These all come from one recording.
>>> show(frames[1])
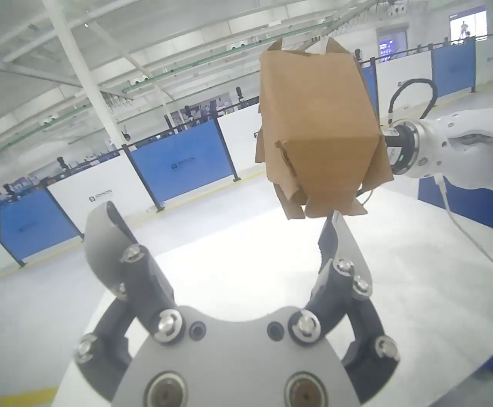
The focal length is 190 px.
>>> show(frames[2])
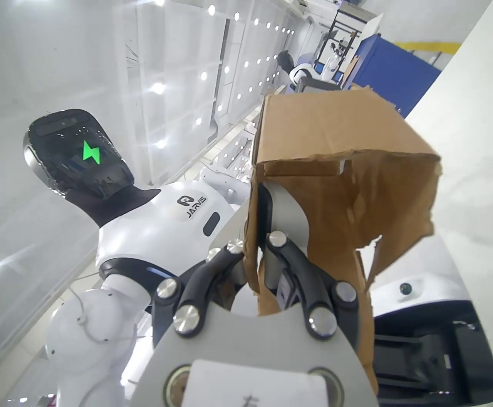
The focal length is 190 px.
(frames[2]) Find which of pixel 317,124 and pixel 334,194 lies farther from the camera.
It would be pixel 334,194.
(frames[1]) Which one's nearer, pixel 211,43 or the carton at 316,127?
The carton at 316,127 is the nearer one.
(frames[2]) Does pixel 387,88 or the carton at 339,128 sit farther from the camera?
That's pixel 387,88.
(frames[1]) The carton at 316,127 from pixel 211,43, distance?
It comes to 6.89m.
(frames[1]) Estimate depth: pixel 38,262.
Maybe 3.14m.
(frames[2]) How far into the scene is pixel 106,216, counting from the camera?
That's 0.42m.
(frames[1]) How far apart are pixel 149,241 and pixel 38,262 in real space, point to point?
Just about 2.71m.
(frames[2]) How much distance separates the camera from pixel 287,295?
The depth is 0.08m.
